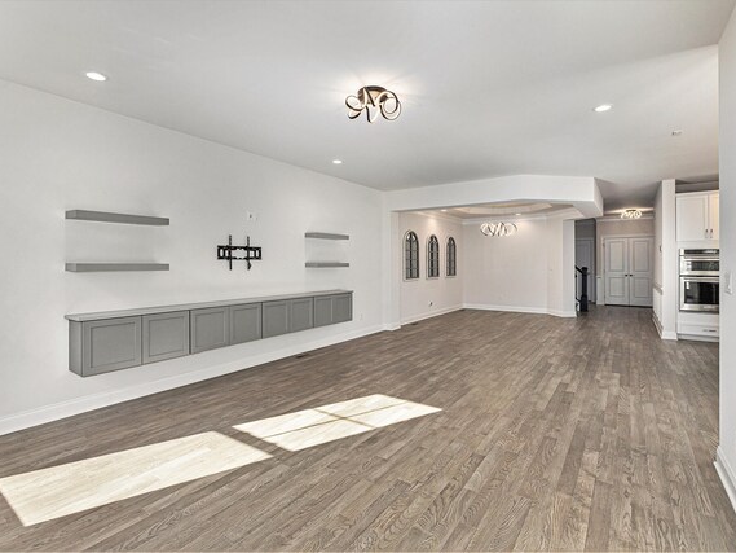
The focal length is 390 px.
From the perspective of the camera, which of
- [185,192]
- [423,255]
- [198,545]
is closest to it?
[198,545]

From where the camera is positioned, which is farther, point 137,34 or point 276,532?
point 137,34

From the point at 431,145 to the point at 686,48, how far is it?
8.27 feet

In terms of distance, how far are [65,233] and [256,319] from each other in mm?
2120

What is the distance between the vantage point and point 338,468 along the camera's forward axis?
8.61ft

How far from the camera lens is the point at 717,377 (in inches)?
177

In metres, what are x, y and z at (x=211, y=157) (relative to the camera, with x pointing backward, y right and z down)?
(-4.70, -1.90, -1.44)

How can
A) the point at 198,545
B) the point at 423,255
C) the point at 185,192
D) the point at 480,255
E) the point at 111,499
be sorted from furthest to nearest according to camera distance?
the point at 480,255
the point at 423,255
the point at 185,192
the point at 111,499
the point at 198,545

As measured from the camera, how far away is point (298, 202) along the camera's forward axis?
5.93m

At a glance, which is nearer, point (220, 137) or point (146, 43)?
point (146, 43)

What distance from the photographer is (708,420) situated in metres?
3.33

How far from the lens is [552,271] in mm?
9813

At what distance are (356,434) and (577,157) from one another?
4.59m

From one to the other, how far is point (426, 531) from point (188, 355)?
3.32m

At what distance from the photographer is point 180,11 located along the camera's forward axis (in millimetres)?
2250

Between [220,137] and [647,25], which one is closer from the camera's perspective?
[647,25]

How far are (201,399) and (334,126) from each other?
3165mm

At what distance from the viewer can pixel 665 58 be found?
9.01 feet

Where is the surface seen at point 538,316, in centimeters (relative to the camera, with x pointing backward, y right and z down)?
(-959, 421, 99)

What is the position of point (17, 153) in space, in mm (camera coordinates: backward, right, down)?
(-3249, -2950, -1033)

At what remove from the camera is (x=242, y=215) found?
509 cm

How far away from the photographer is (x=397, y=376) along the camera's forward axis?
15.6 feet

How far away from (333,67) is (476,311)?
881cm
